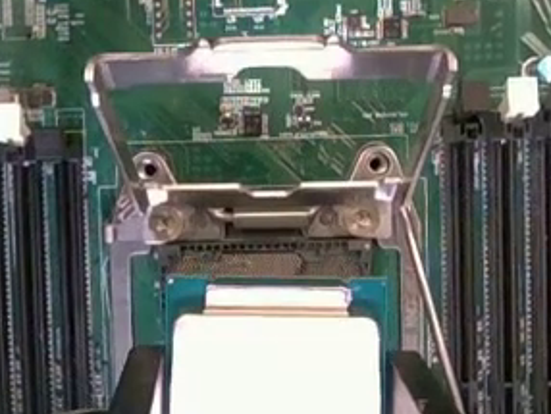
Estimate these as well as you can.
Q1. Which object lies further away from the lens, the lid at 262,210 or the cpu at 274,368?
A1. It would be the lid.

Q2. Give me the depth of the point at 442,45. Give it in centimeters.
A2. The depth is 18.6 cm.

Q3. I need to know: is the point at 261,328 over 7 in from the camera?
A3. no

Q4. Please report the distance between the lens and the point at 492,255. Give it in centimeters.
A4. 19.0 cm, roughly.

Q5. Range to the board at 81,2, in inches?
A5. Roughly 7.2 in from the viewpoint.

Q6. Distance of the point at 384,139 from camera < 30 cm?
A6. yes

